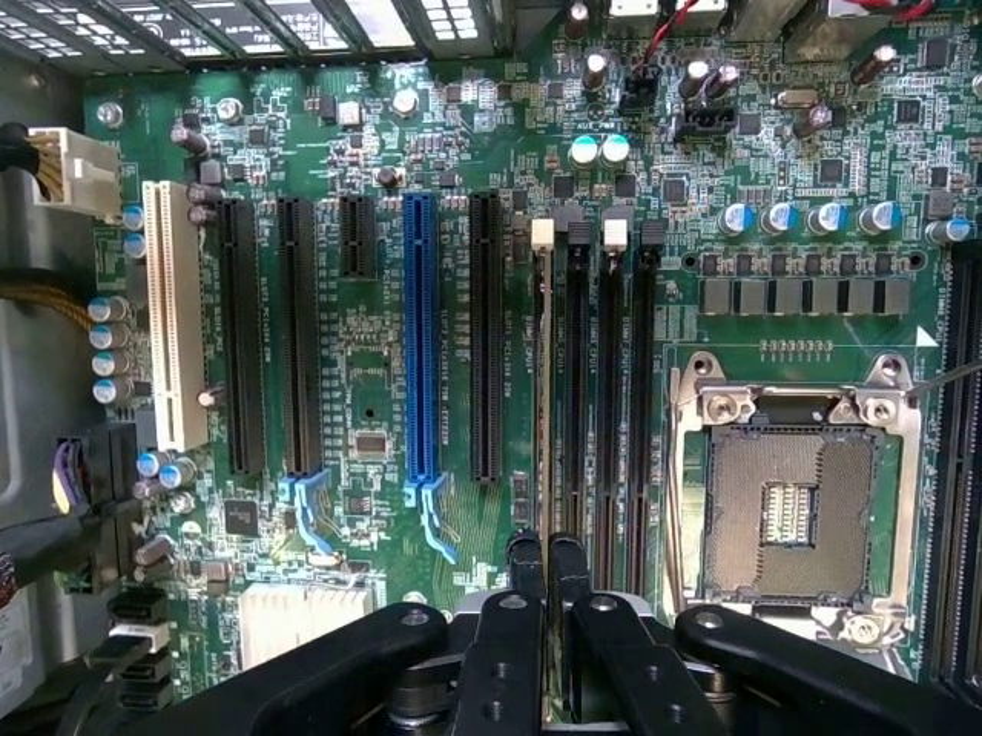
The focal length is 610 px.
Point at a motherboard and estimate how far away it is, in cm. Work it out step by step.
Pixel: (451, 305)
Edges: (98, 361), (946, 339)
Span in pixels = √((946 - 98)² + (361 - 339)²) = 848 px
Actual span ≈ 27.1 cm
Depth = focal length × actual span / span in pixels = 610 × 27.1 / 848 = 19.5 cm
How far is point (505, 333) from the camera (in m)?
0.194
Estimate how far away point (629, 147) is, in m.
0.185
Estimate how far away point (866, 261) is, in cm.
18.1
